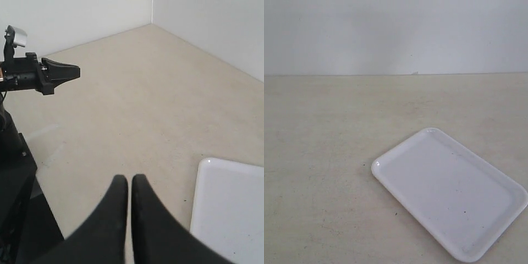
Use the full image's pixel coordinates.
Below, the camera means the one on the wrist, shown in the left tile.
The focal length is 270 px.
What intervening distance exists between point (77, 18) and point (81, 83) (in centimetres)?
29.9

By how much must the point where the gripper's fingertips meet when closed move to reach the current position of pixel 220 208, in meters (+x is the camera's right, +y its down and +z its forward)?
(0.171, 0.122, 0.413)

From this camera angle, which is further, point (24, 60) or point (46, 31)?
point (46, 31)

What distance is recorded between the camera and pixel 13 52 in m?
0.50

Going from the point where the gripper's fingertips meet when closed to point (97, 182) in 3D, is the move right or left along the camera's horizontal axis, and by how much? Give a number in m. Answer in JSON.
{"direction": "left", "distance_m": 0.075}

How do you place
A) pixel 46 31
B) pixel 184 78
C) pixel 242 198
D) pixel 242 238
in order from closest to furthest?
pixel 242 238
pixel 242 198
pixel 184 78
pixel 46 31

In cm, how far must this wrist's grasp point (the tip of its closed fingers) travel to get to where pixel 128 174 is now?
48.9

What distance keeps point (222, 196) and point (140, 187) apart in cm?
49.7

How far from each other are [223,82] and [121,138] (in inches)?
15.43

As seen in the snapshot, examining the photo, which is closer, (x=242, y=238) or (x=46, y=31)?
(x=242, y=238)

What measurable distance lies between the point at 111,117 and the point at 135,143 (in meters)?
0.12

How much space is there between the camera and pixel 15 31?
1.550 ft

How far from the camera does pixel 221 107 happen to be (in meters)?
0.76

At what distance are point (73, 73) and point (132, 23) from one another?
69.4 centimetres

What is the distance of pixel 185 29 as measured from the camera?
1033 mm

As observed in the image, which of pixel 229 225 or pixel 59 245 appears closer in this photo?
pixel 59 245

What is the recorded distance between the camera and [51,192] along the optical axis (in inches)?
22.87

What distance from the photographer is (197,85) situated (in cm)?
84.1

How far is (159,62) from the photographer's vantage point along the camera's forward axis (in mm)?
959

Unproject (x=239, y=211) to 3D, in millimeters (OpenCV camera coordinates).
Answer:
(207, 151, 530)

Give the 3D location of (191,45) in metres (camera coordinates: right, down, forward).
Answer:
(0.231, -0.334, 1.039)

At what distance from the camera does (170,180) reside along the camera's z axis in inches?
23.15

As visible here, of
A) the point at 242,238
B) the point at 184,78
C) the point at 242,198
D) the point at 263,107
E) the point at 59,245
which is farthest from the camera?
the point at 184,78

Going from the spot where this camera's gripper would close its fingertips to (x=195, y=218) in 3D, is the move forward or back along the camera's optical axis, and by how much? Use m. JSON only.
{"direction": "forward", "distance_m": 0.397}

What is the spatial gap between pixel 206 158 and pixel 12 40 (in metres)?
0.46

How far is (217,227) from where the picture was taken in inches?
19.99

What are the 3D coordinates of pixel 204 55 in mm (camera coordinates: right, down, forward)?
(265, -277, 977)
